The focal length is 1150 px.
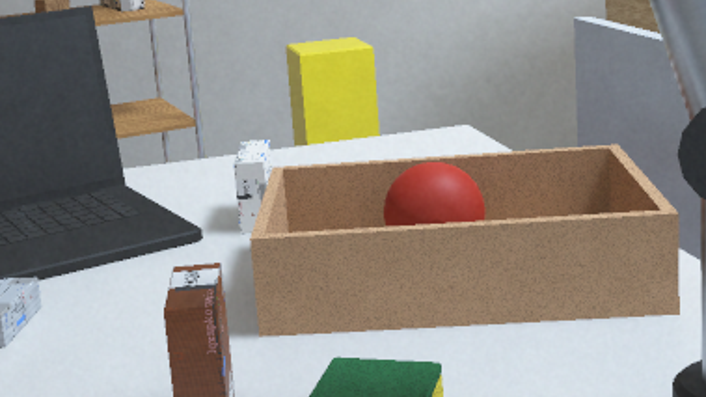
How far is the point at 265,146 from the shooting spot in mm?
1114

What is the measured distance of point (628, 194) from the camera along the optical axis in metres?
0.926

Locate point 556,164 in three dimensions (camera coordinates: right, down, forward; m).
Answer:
(0.174, -0.029, 0.997)

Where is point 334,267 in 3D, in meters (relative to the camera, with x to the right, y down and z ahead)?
(-0.014, 0.049, 0.825)

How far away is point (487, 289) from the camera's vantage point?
2.715 feet

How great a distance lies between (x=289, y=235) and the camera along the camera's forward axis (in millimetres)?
821

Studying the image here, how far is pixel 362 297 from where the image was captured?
831mm

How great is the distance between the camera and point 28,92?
1185mm

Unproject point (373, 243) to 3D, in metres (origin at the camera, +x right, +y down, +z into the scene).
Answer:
(0.014, 0.031, 0.819)

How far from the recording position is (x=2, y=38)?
3.843 ft

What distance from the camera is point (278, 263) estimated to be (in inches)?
32.46

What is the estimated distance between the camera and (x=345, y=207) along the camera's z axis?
1.011 meters
